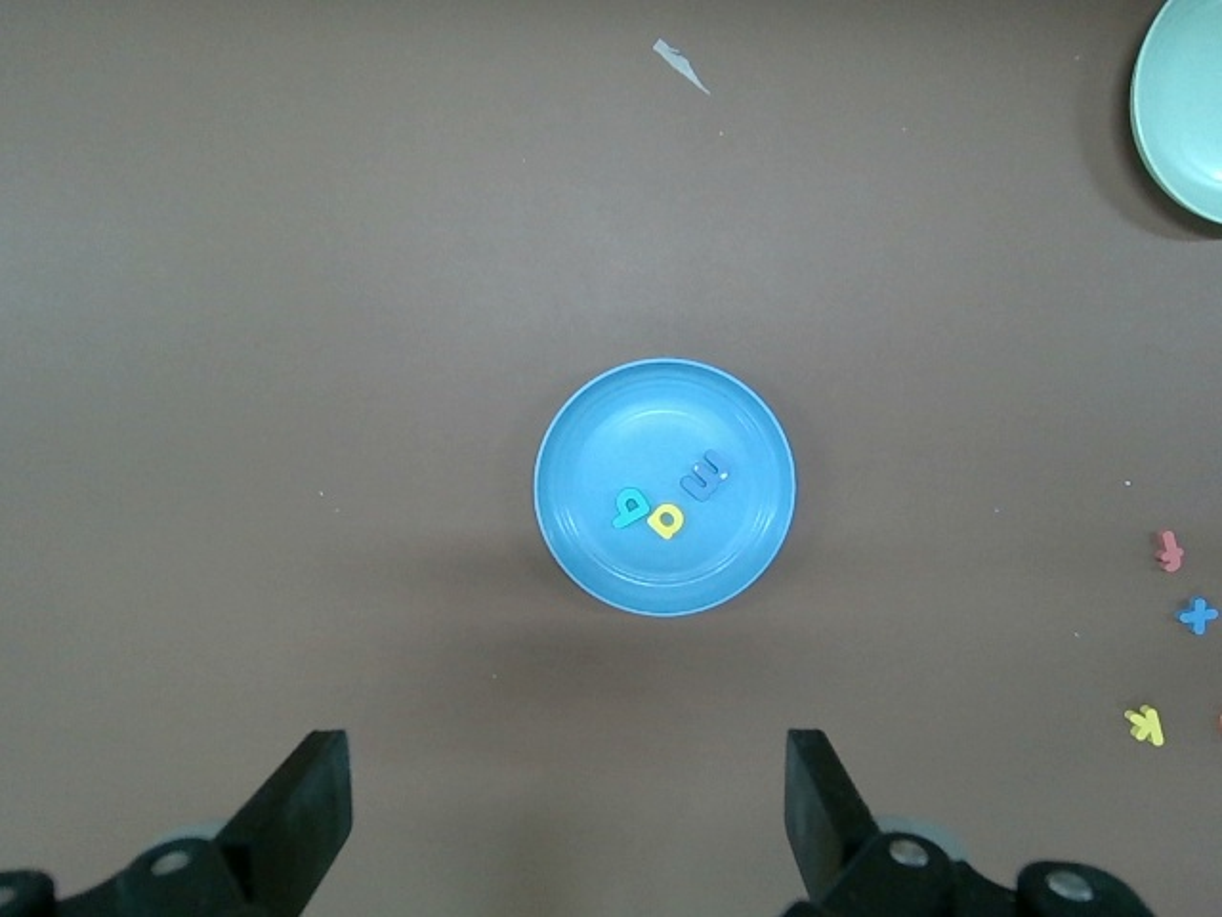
I'm about to grab the blue plate. How wide is it?
A) 356 mm
B) 197 mm
C) 109 mm
B) 197 mm
